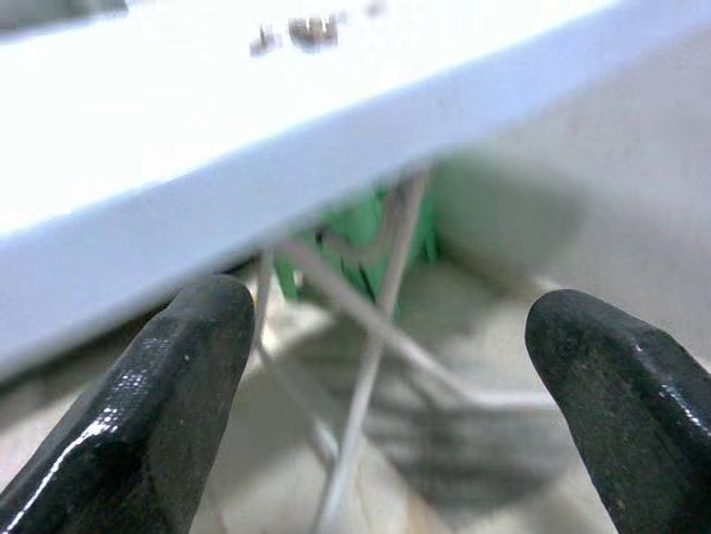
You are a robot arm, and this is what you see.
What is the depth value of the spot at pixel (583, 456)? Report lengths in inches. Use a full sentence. The camera is separated from the spot at pixel (583, 456) by 3.2 in.
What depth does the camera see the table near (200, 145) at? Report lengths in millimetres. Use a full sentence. The distance between the lens and the table near (200, 145) is 168 mm.
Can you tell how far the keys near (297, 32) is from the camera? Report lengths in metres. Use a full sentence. Seen from the camera, the keys near (297, 32) lies at a depth of 0.275 m.
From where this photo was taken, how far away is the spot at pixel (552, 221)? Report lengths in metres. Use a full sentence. The camera is separated from the spot at pixel (552, 221) by 0.897 m.
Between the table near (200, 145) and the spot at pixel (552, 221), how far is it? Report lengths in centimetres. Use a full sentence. The straight-line distance between the spot at pixel (552, 221) and the table near (200, 145) is 85.6 cm.
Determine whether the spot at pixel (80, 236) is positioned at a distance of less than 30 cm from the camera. Yes
